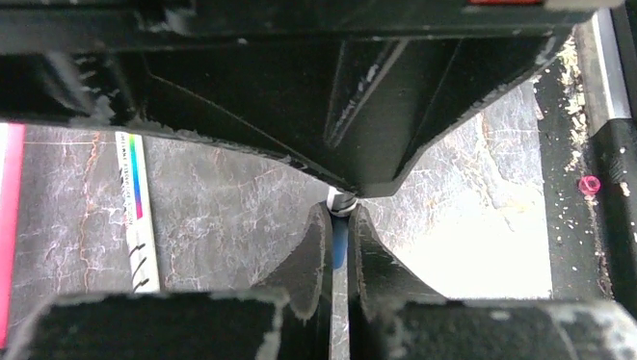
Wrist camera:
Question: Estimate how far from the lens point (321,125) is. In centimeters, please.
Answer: approximately 8.8 cm

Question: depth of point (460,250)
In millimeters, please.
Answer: approximately 175 mm

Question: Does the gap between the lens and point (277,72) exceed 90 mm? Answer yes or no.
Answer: no

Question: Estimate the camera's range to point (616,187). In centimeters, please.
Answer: approximately 18.0 cm

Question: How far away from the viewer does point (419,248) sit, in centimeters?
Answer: approximately 17.7 cm

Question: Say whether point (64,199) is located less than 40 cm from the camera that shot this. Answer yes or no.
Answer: yes

